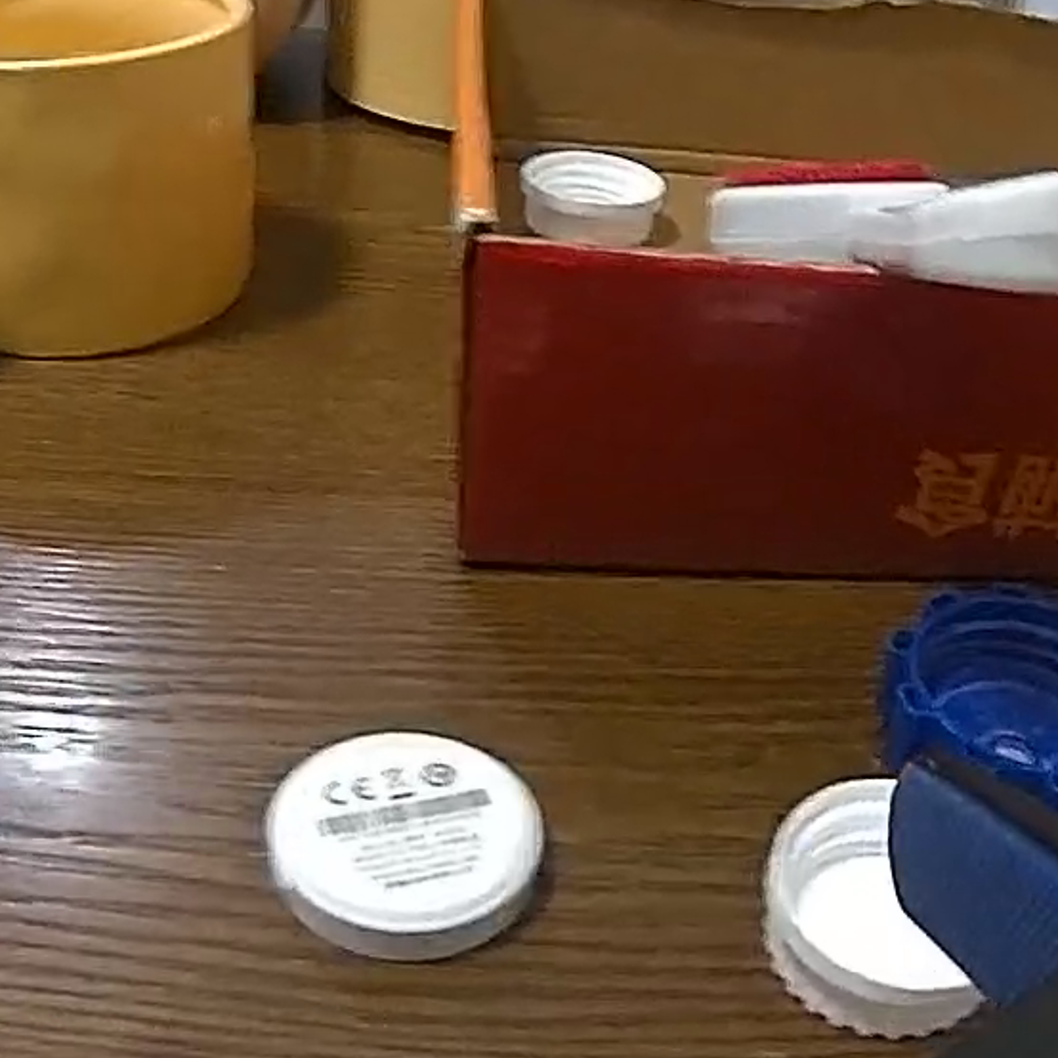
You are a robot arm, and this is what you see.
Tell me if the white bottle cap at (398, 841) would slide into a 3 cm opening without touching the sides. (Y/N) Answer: N.
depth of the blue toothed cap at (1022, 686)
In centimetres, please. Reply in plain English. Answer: The camera is separated from the blue toothed cap at (1022, 686) by 23.8 cm.
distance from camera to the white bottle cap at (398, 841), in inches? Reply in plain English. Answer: From where the picture was taken, the white bottle cap at (398, 841) is about 8.1 in away.
